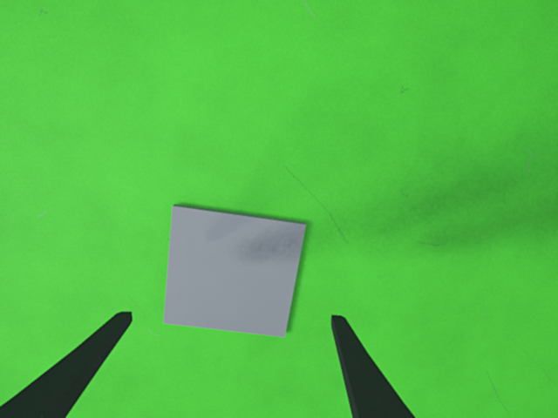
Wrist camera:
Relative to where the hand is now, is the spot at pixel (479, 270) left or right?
right
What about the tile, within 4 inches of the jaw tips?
Yes.
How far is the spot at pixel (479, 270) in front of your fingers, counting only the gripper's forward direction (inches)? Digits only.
1.7
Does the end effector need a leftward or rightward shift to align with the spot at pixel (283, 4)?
right
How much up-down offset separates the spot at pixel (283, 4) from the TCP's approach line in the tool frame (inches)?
3.7 up
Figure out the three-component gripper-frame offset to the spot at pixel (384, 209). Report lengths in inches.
2.2 right, then 0.9 up, then 1.6 forward
